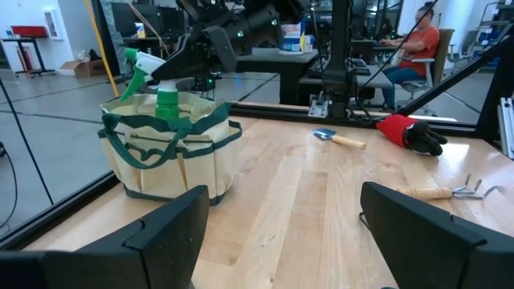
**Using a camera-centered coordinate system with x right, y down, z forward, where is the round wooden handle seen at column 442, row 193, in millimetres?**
(289, 73, 406)

